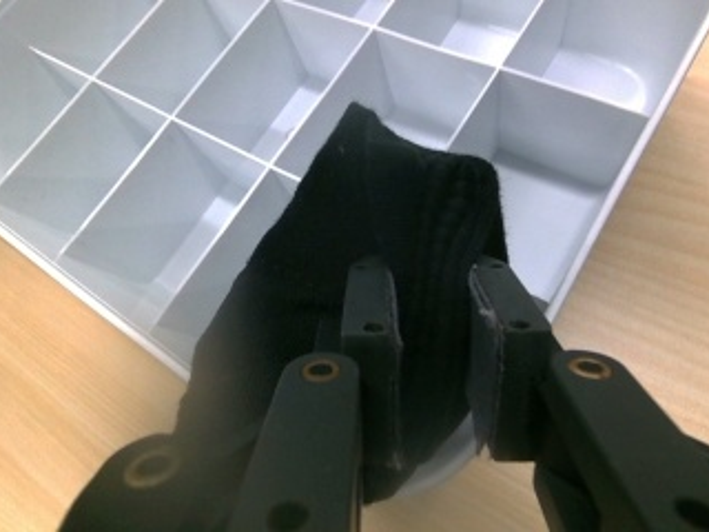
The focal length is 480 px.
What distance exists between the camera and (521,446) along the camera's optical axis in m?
0.075

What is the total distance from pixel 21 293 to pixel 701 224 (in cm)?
35.3

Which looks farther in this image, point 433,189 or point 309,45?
point 309,45

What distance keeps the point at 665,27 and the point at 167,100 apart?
25.8cm

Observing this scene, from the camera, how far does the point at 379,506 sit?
19.5 centimetres

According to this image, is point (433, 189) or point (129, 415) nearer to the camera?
point (433, 189)

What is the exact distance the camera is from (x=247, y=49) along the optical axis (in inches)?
9.43

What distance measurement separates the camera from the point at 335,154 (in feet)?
0.374

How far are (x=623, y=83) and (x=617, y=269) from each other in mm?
98

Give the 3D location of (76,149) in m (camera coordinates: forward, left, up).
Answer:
(0.256, 0.143, 0.060)

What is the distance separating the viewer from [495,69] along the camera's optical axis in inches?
7.27

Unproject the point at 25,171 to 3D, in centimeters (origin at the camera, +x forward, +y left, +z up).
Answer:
(24.0, 15.8, 4.5)

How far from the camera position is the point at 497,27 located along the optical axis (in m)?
0.261

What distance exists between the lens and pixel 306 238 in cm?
11.3

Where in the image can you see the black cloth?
[391,256]

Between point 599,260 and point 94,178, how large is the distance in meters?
0.262

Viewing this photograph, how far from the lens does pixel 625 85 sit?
0.229m

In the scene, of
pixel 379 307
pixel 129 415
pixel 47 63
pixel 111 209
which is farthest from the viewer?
pixel 47 63
